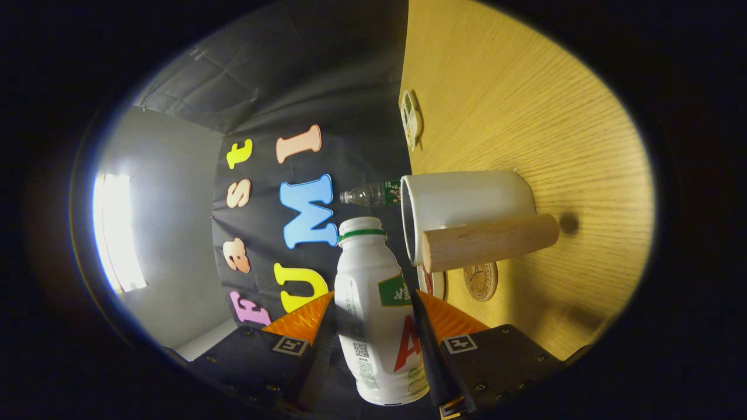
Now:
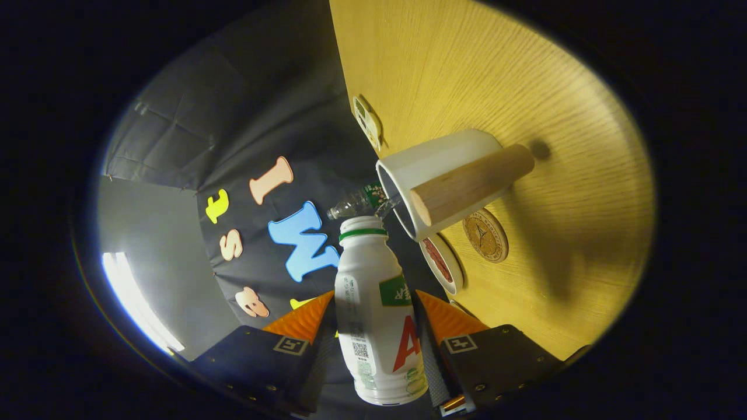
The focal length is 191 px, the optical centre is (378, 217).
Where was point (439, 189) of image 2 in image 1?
[451, 245]
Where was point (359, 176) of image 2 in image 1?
[384, 167]
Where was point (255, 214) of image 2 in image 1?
[273, 171]
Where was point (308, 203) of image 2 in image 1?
[326, 176]
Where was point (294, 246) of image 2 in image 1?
[298, 213]
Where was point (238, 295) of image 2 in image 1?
[226, 244]
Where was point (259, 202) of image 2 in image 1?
[280, 161]
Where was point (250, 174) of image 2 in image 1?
[280, 132]
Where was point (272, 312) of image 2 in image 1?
[253, 270]
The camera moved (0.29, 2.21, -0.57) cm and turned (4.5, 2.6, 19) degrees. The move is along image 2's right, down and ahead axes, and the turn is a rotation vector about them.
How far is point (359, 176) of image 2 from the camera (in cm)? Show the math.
Match in image 1: (384, 167)
Lens distortion: too large to triangulate
Estimated depth: about 85.8 cm
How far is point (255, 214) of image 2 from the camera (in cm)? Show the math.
Match in image 1: (273, 171)
Lens distortion: too large to triangulate
Estimated depth: about 90.5 cm
